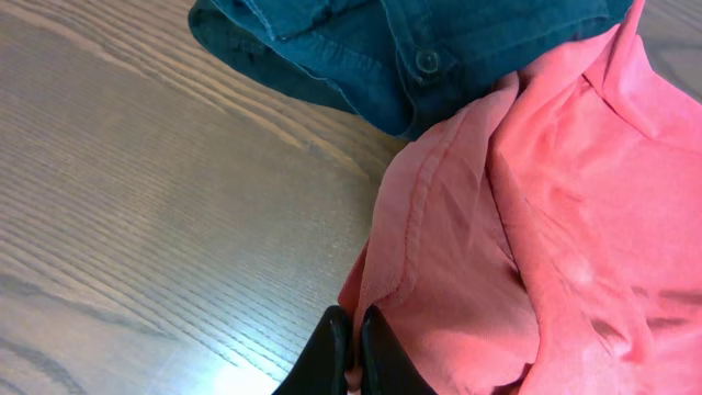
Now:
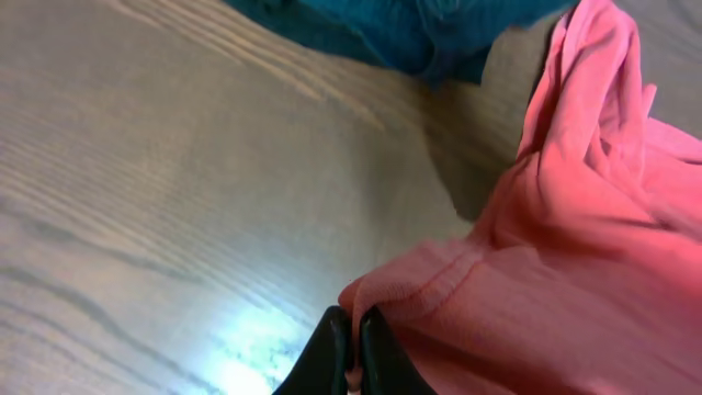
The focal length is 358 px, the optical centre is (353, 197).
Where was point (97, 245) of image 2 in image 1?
[65, 299]
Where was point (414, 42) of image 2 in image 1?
[393, 101]
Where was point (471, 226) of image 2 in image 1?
hidden
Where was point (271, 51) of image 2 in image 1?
[254, 98]
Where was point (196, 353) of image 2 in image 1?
out of view
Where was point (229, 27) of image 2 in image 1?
[212, 75]
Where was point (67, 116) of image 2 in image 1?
[41, 164]
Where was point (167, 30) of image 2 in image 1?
[149, 77]
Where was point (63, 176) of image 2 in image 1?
[33, 225]
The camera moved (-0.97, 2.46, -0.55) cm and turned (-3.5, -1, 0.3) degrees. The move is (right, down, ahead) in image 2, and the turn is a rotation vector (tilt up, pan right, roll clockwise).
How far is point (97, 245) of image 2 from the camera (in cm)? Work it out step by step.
In image 1: (65, 299)
Lens distortion: small
With the camera's turn undone = (65, 299) rotated by (3.5, 1, -0.3) degrees = (80, 276)
Parallax in y = 276 − 245 = 31 px
Pixels from centre = 276 − 197 = 79 px
Depth = (focal length × move down − pixels from centre × move ahead) ÷ parallax = (358 × 2.46 − 79 × (-0.55)) ÷ 31 = (880.68 − (-43.45)) ÷ 31 = 924.13 ÷ 31 = 29.8 cm
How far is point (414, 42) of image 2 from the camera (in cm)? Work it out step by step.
In image 1: (393, 101)
Lens distortion: small
With the camera's turn undone = (393, 101) rotated by (3.5, 1, -0.3) degrees = (400, 77)
Parallax in y = 77 − 42 = 35 px
Pixels from centre = 77 − 197 = -120 px
Depth = (focal length × move down − pixels from centre × move ahead) ÷ parallax = (358 × 2.46 − (-120) × (-0.55)) ÷ 35 = (880.68 − 66) ÷ 35 = 814.68 ÷ 35 = 23.3 cm
